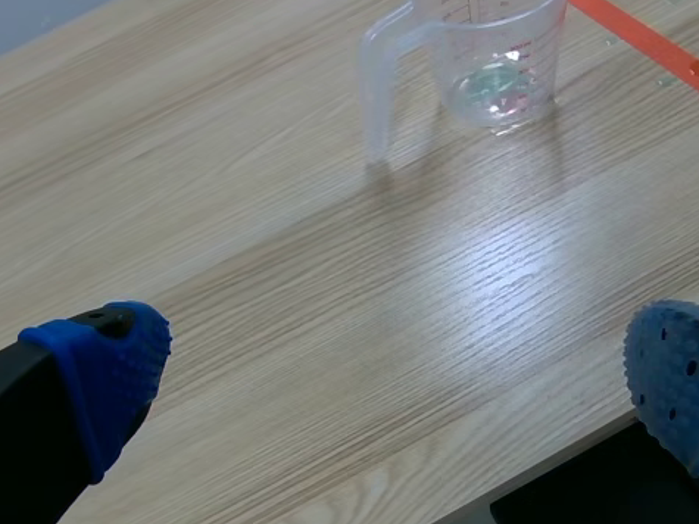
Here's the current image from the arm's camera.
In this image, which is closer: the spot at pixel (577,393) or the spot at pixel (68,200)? The spot at pixel (577,393).
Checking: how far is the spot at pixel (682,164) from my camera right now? Roughly 33.3 cm.
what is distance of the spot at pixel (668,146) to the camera Roughly 34.3 cm.
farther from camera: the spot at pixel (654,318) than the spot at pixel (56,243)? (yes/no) No.
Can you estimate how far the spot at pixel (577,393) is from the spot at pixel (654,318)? Roughly 18.8 cm.
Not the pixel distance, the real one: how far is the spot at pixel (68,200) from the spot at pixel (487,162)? Roughly 30.8 cm.
